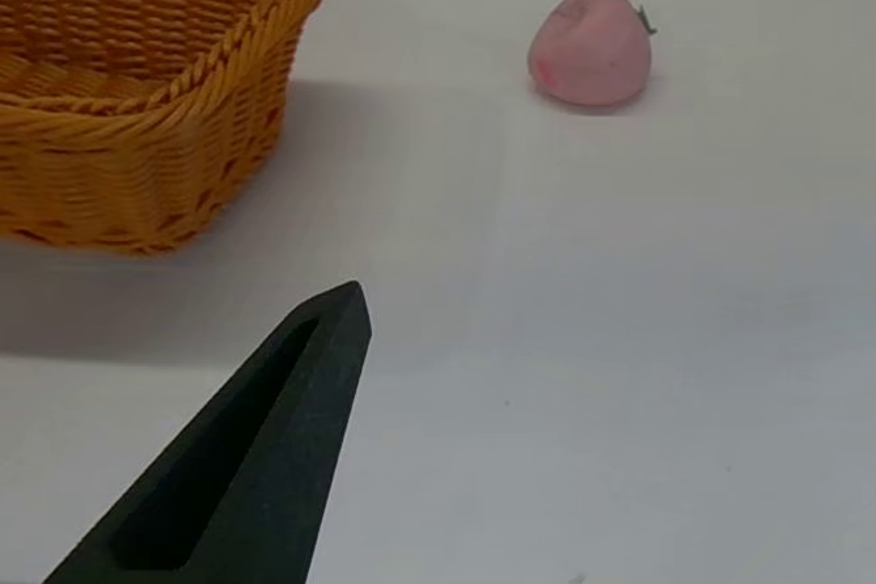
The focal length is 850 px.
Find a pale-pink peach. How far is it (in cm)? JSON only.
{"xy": [589, 51], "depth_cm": 39.5}
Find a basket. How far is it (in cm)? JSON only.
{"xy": [37, 36], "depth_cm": 42.2}
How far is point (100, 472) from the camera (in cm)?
26.8
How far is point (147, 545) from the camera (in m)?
0.080
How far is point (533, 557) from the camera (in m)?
0.256
